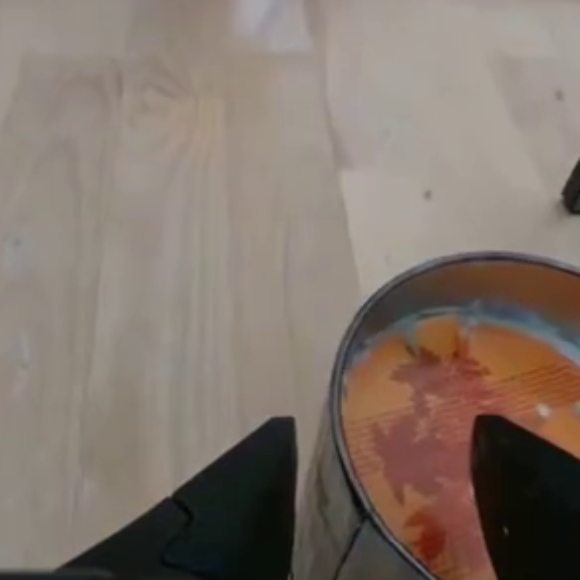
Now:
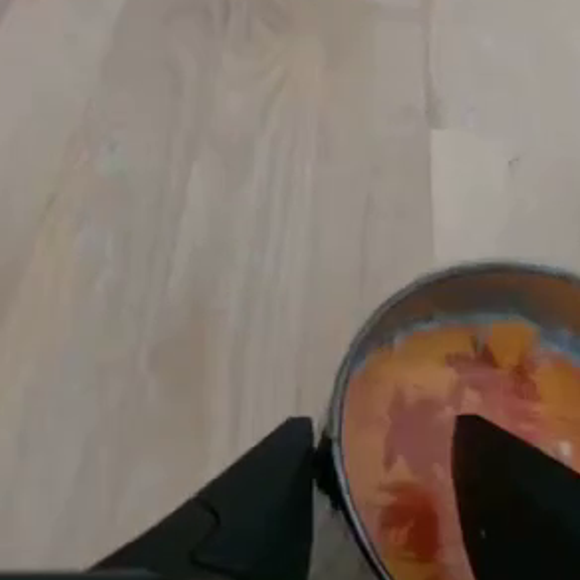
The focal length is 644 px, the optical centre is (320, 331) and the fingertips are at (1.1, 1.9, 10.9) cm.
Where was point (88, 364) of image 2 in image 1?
[16, 473]
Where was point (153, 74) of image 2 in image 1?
[51, 159]
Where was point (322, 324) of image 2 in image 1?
[257, 393]
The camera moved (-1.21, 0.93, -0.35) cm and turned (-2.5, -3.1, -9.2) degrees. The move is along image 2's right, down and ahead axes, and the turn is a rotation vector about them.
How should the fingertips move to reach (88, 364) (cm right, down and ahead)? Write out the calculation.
Match in image 1: (16, 473)
Lens distortion: small
Without the rotation = (16, 473) rotated by (2.5, 3.1, 9.2) degrees = (44, 395)
Disparity in x = 44 − 88 = -44 px
Pixels from centre = 44 − 320 = -276 px
Depth = (focal length × move right − pixels from centre × move ahead) / disparity = (644 × (-1.21) − (-276) × (-0.35)) / (-44) = (-779.24 − 96.6) / (-44) = -875.84 / (-44) = 19.9 cm
Right of the camera = (x − centre x) × depth / focal length = (88 − 320) × 19.9 / 644 = -7.2 cm
Down from the camera = (y − centre y) × depth / focal length = (364 − 331) × 19.9 / 644 = 1.0 cm
From the fingertips = (right, down, depth) − fingertips = (-7.2, 1.0, 19.9) − (1.1, 1.9, 10.9) = (-8.3, -0.9, 9.0) cm
If I closed now, would that point be between the fingertips? no
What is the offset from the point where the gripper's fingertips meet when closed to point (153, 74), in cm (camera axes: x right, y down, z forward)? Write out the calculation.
Match in image 1: (51, 159)
Lens distortion: small
Without the rotation = (51, 159) rotated by (2.5, 3.1, 9.2) degrees = (120, 94)
Disparity in x = 120 − 153 = -33 px
Pixels from centre = 120 − 320 = -200 px
Depth = (focal length × move right − pixels from centre × move ahead) / disparity = (644 × (-1.21) − (-200) × (-0.35)) / (-33) = (-779.24 − 70) / (-33) = -849.24 / (-33) = 25.7 cm
Right of the camera = (x − centre x) × depth / focal length = (153 − 320) × 25.7 / 644 = -6.7 cm
Down from the camera = (y − centre y) × depth / focal length = (74 − 331) × 25.7 / 644 = -10.3 cm
From the fingertips = (right, down, depth) − fingertips = (-6.7, -10.3, 25.7) − (1.1, 1.9, 10.9) = (-7.8, -12.2, 14.8) cm
If I closed now, would that point be between the fingertips? no
